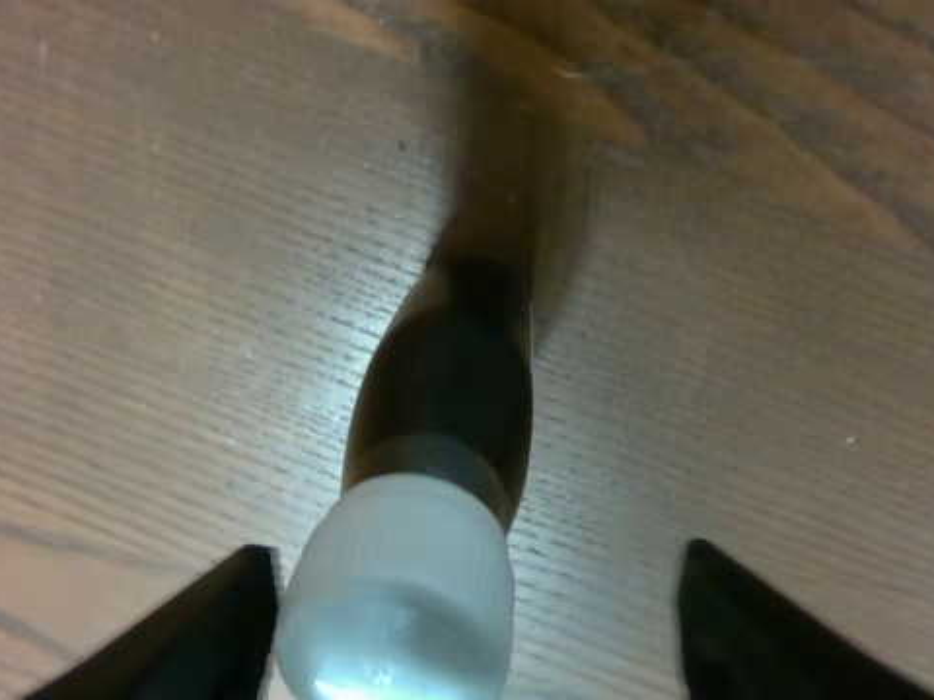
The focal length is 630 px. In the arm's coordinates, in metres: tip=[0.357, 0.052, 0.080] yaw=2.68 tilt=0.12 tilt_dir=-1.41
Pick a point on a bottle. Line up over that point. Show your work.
Bottle: pixel (394, 630)
Where the gripper would land: (456, 575)
Error right in the image ≈ -0.007 m
Error up in the image ≈ 0.009 m, ignoring height (the point only appears below the landing spot because of the viewpoint)
Image right, in the arm's axes = (cos(yaw), sin(yaw)) = (cos(2.68), sin(2.68)) = (-0.895, 0.445)
Image up, in the arm's axes = (-sin(yaw), cos(yaw)) = (-0.445, -0.895)
Move = error right · image right + error up · image up = -0.007 · (-0.895, 0.445) + 0.009 · (-0.445, -0.895) = (0.002, -0.011) m
Target = tip + move = (0.357, 0.052) + (0.002, -0.011) = (0.359, 0.041) m
Length of the move = √(0.002² + (-0.011)²) = 0.011 m
Lined up before moving (within 0.02 m)? 0.011 < 0.02, so yes
